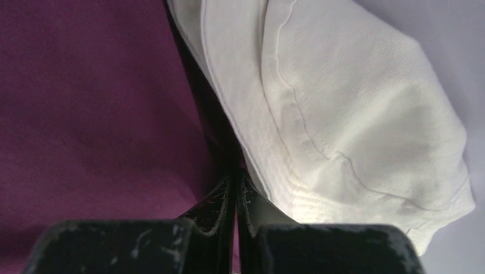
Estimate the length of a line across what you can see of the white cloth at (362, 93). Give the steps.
Actual size: about 8.7 cm
Edges: (245, 153), (427, 60)
Size in the image = sqrt((427 - 245)^2 + (153 - 60)^2) = 204 px
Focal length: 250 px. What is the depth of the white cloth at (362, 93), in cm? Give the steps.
Distance from the camera = focal length * actual size / size in the image = 250 * 8.7 / 204 = 10.7 cm
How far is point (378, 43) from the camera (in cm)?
9.5
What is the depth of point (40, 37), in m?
0.09
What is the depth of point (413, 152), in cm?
11.1
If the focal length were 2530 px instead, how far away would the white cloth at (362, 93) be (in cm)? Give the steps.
Distance from the camera = focal length * actual size / size in the image = 2530 * 8.7 / 204 = 107.9 cm
